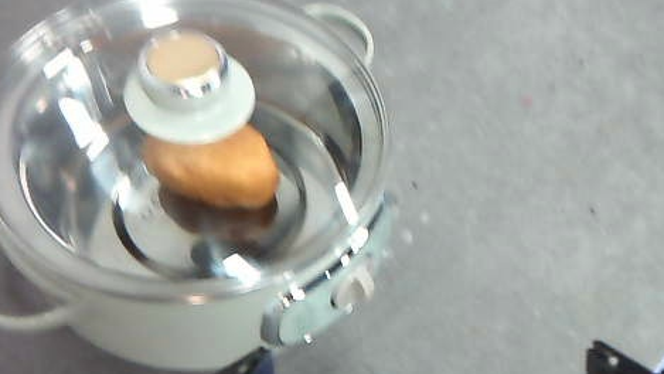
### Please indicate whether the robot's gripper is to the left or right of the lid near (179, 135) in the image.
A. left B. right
B.

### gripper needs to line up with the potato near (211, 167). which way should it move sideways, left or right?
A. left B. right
A.

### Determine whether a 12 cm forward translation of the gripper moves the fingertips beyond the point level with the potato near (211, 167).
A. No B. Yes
A.

